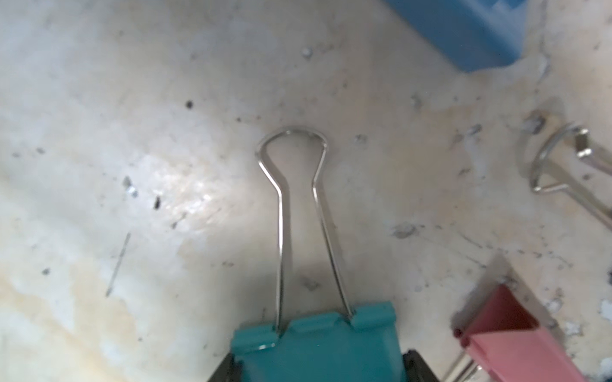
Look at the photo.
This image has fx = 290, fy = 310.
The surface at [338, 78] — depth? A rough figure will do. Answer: 8 cm.
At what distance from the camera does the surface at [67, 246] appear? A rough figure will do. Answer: That's 8 cm.
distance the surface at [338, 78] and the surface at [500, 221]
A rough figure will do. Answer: 7 cm
